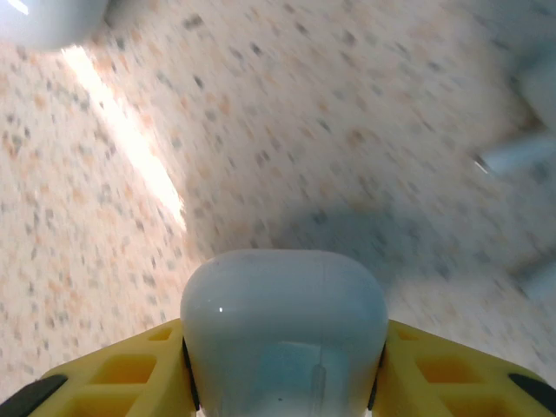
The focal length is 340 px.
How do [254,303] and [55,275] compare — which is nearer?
[254,303]

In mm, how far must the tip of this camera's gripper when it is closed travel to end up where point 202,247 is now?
36

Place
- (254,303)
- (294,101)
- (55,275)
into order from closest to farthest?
(254,303), (294,101), (55,275)

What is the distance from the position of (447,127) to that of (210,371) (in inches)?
3.15

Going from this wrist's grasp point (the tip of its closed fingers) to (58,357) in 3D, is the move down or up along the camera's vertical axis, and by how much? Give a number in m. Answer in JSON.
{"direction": "down", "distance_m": 0.021}

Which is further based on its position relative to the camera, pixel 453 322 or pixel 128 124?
pixel 453 322

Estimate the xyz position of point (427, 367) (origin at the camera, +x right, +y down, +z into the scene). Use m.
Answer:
(0.031, 0.032, 0.069)

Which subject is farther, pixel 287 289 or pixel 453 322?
pixel 453 322

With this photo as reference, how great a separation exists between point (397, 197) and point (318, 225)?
24 mm

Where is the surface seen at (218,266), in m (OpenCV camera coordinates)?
(-0.012, 0.011, 0.069)

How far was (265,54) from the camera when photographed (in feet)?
0.26

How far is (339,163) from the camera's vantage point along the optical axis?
0.09m

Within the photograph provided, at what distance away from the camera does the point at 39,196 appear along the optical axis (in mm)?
97

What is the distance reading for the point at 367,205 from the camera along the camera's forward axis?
97 mm

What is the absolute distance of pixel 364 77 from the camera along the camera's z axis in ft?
0.27

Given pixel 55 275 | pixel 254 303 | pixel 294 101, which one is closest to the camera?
pixel 254 303

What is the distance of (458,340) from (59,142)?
142 millimetres

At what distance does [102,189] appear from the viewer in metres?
0.10

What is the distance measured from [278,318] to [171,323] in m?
0.04

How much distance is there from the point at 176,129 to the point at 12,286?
0.08m

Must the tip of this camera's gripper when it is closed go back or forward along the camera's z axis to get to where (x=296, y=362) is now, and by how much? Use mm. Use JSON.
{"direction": "back", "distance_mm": 28}

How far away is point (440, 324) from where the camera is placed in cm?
11.7

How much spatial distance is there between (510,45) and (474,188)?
3.6cm

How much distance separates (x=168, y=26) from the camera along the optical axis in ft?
0.25

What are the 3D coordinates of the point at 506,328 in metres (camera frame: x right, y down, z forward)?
(0.080, 0.041, 0.118)

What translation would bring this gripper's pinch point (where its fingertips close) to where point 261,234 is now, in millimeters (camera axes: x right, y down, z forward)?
(-7, -28, 9)

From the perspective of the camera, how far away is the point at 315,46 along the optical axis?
0.256 ft
